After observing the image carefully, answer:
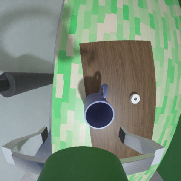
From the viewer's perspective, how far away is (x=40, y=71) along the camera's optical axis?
30.49 inches

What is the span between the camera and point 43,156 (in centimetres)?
120.9

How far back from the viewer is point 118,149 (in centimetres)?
37.4

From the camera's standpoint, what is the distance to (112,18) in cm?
30.7

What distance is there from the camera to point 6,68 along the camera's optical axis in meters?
0.358

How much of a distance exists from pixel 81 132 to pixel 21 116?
405 millimetres

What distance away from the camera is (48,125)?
3.638ft

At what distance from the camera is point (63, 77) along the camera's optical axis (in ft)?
1.067

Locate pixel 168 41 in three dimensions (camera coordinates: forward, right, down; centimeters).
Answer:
(32.9, 31.9, -19.3)

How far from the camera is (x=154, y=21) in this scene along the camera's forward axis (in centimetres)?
31.5

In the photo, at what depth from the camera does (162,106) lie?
363 mm

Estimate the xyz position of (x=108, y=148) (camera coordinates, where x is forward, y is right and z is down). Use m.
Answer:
(0.370, 0.073, 0.221)

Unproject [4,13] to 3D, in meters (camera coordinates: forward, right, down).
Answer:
(0.248, -0.326, -0.301)

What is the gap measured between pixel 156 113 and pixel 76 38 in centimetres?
39.3

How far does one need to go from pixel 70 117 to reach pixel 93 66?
0.589ft

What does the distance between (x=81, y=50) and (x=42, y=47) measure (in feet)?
1.862

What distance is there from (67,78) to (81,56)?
81mm
